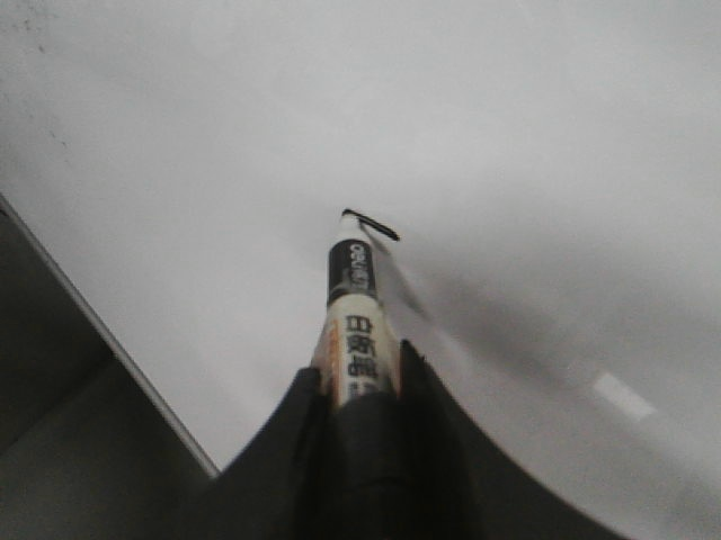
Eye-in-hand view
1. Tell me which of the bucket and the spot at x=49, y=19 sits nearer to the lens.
not in the image
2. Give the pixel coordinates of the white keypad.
not in frame
3. I want to know how far the short black stroke is from the camera. I need it in centimeters.
~19.0 cm
